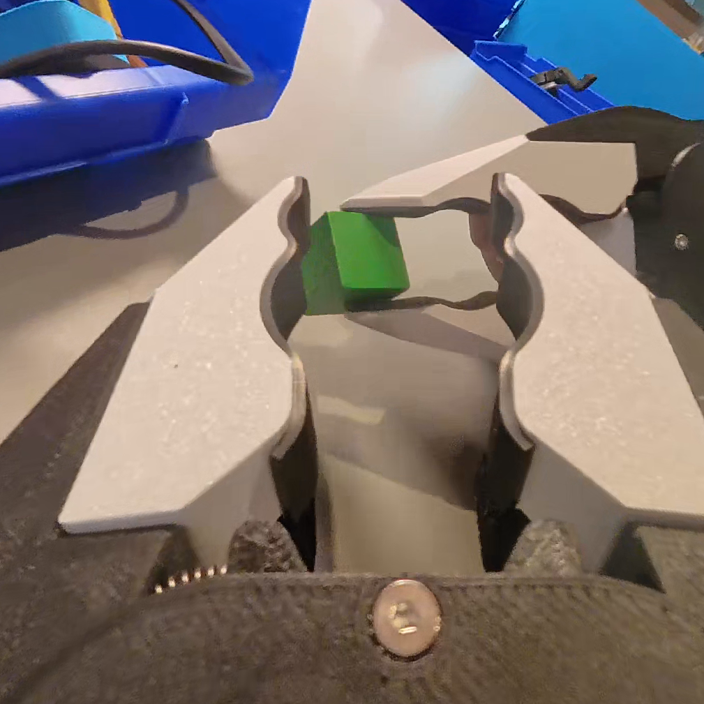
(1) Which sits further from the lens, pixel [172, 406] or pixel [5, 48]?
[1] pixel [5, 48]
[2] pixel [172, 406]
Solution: 1
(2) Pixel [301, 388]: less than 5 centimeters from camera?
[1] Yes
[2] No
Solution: 2
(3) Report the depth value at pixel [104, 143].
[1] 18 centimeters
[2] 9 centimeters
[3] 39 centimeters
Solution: 1
